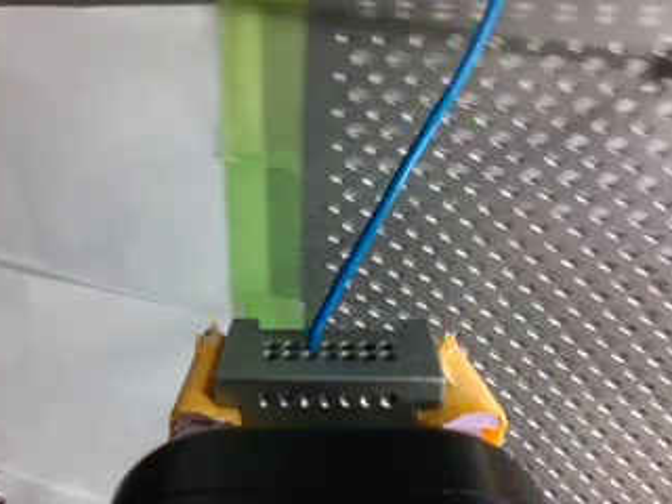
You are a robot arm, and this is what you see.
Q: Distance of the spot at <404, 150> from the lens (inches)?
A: Approx. 14.5 in
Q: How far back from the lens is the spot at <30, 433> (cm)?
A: Approx. 57.2 cm
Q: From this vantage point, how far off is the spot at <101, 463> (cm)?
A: Approx. 56.2 cm
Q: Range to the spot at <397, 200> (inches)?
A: Approx. 15.0 in
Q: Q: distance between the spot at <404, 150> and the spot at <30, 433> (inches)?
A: Approx. 17.4 in
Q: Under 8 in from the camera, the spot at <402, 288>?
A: No
